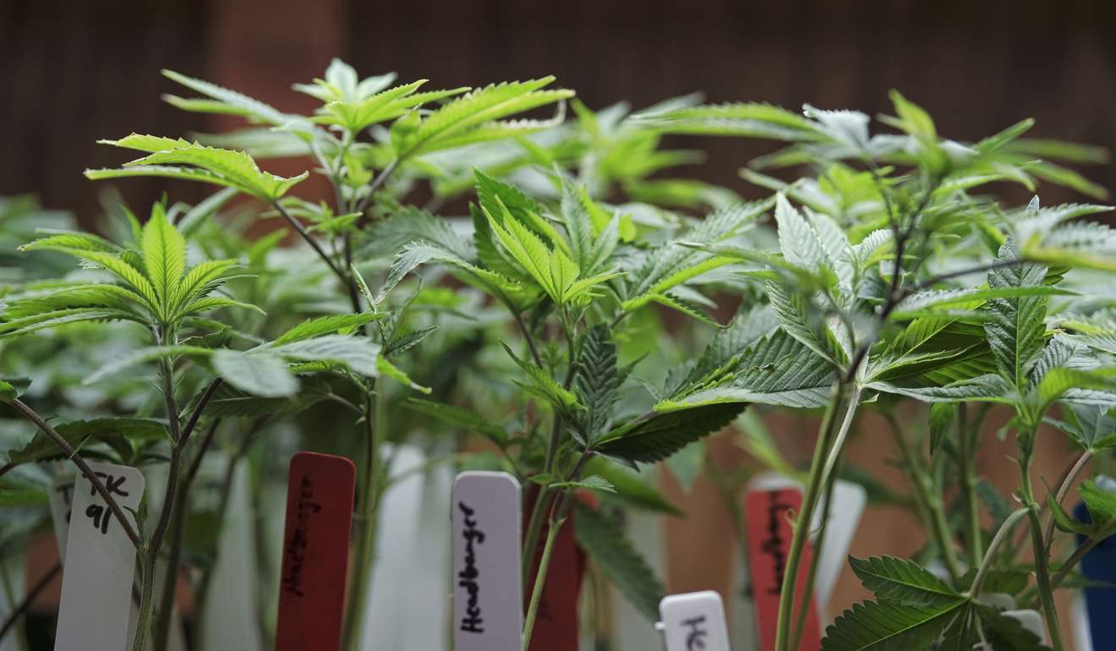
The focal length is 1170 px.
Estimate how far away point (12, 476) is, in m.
0.356
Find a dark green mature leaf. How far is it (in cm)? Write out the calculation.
Location: (767, 378)
Endpoints: (655, 407), (832, 364)
Apparent span = sqrt((832 - 655)^2 + (407 - 364)^2) = 182 px
True span: about 4.5 cm
Depth = focal length * true span / apparent span = 1170 * 4.5 / 182 = 28.9 cm
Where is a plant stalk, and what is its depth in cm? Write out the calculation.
Location: (927, 500)
Endpoints: (888, 413), (958, 575)
Apparent span = sqrt((958 - 888)^2 + (575 - 413)^2) = 176 px
True span: about 5.5 cm
Depth = focal length * true span / apparent span = 1170 * 5.5 / 176 = 36.6 cm
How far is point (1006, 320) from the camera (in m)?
0.288
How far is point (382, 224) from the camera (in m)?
0.336
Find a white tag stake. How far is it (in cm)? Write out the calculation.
Location: (837, 536)
Endpoints: (819, 609), (851, 481)
Apparent span = sqrt((851 - 819)^2 + (609 - 481)^2) = 132 px
True span: about 4.5 cm
Depth = focal length * true span / apparent span = 1170 * 4.5 / 132 = 39.9 cm
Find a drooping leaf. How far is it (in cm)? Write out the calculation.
Location: (666, 432)
Endpoints: (597, 451), (746, 406)
Apparent span = sqrt((746 - 597)^2 + (451 - 406)^2) = 156 px
True span: about 4.1 cm
Depth = focal length * true span / apparent span = 1170 * 4.1 / 156 = 30.8 cm
